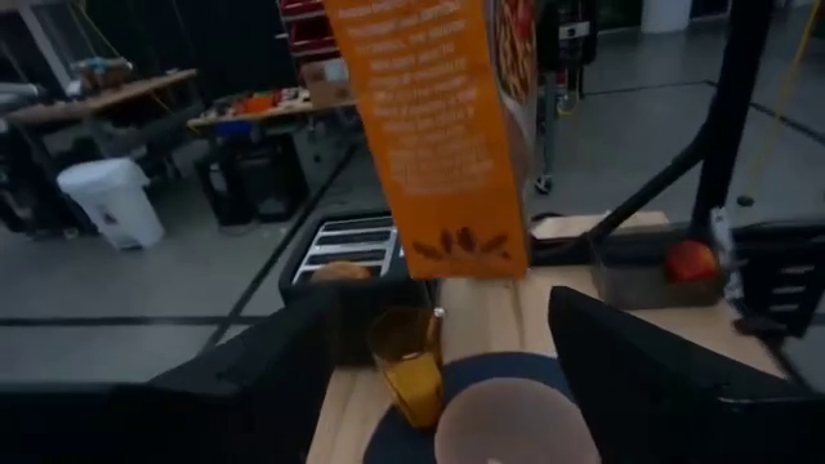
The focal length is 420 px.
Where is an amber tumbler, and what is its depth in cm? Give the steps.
Pixel: (402, 347)
Edges: (396, 309), (420, 427)
Apparent size = sqrt((420 - 396)^2 + (427 - 309)^2) = 120 px
Real size: about 16.4 cm
Distance = focal length * real size / apparent size = 420 * 16.4 / 120 = 57.4 cm
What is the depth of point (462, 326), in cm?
72.7
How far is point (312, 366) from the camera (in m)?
0.084
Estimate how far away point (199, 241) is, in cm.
317.0
